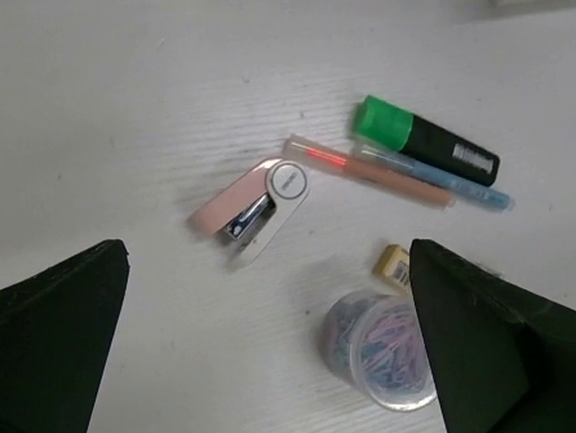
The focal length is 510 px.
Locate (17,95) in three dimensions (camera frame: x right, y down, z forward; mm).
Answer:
(-149, -67, 272)

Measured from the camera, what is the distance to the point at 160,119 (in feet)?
0.96

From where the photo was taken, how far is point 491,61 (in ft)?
1.18

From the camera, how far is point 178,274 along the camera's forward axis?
0.29 meters

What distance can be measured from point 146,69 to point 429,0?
0.20m

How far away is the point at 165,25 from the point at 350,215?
16.2cm

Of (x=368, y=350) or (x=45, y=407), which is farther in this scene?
(x=368, y=350)

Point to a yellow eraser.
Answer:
(391,261)

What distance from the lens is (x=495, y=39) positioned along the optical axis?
36.3 centimetres

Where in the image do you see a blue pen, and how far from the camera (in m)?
[466, 186], 0.336 m

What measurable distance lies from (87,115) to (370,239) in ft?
0.61

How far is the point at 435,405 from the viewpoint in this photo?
0.33 metres

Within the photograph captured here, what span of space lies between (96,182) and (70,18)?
0.10 metres

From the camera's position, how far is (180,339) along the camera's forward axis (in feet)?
0.95

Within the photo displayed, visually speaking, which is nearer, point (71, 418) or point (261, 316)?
point (71, 418)

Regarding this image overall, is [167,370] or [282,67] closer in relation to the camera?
[167,370]

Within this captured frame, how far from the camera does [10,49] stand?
0.895 ft

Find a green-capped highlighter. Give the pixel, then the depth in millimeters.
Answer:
[425,140], 324 millimeters

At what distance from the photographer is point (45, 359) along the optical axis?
0.10 m

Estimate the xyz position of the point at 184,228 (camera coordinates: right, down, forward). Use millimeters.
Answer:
(-60, 7, 293)

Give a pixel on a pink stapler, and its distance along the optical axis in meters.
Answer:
(251, 203), 0.282 meters
